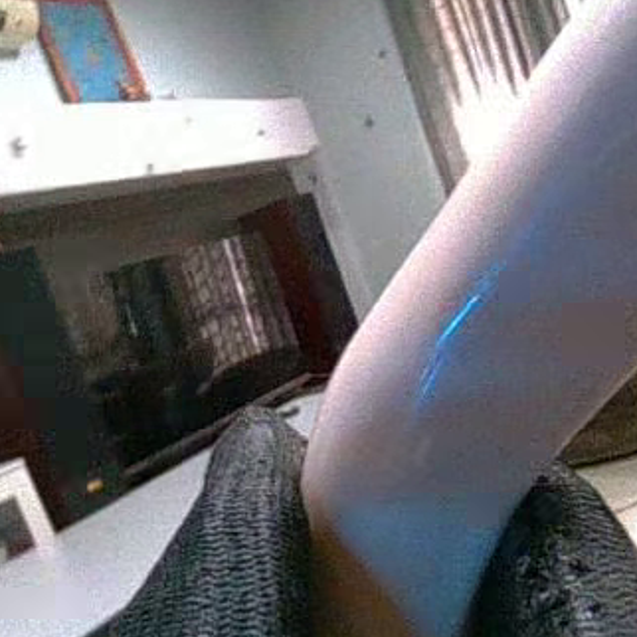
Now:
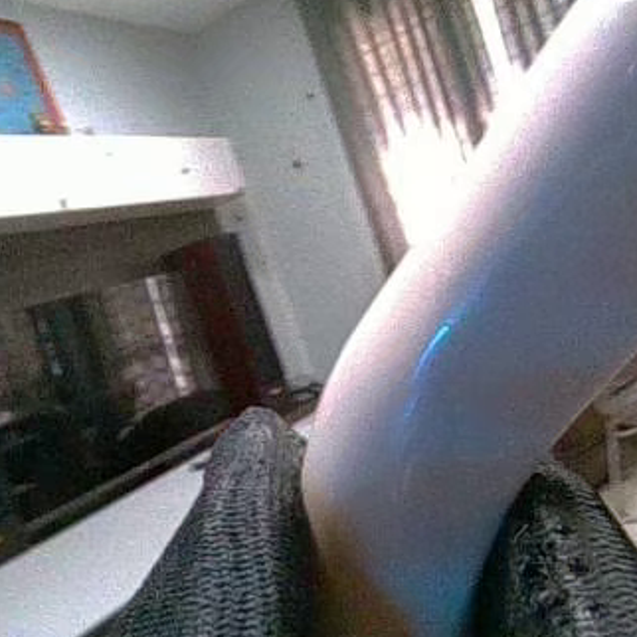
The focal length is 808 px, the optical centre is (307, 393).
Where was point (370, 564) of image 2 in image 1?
moved
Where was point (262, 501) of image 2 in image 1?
on the gripper
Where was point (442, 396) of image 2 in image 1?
moved
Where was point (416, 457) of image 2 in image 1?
moved
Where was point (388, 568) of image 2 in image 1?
moved
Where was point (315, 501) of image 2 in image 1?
on the gripper
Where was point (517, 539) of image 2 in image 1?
on the gripper
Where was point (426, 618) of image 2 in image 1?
on the gripper
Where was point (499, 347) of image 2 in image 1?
moved
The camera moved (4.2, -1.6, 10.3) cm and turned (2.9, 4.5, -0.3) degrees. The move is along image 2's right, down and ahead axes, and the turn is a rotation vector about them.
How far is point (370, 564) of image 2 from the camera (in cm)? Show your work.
Match in image 1: it moved, so can't triangulate
Depth ≈ 7.6 cm
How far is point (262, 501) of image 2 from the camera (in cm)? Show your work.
Match in image 1: it moves with the camera, so can't triangulate
Depth ≈ 8.1 cm
